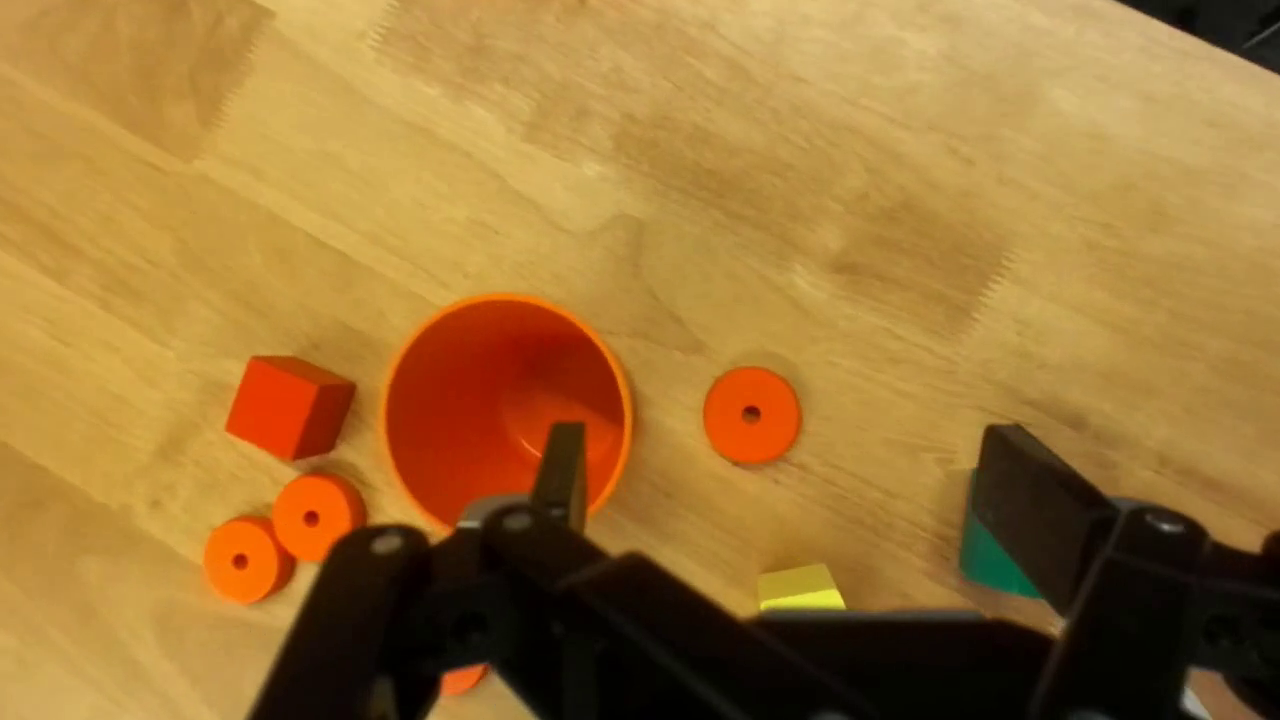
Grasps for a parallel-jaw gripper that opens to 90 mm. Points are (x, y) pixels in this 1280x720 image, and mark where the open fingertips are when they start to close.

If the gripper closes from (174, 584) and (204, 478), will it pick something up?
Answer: No

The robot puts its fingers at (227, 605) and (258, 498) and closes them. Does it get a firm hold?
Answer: Yes

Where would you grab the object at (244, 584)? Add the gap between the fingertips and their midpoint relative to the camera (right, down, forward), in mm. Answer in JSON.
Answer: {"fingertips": [[194, 491], [363, 573]], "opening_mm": 84, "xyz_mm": [-157, 72, 315]}

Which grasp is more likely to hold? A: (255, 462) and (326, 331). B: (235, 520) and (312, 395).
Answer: A

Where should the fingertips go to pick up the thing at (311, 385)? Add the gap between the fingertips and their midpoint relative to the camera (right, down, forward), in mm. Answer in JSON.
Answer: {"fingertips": [[275, 318], [319, 498]], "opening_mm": 78, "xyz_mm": [-145, 19, 309]}

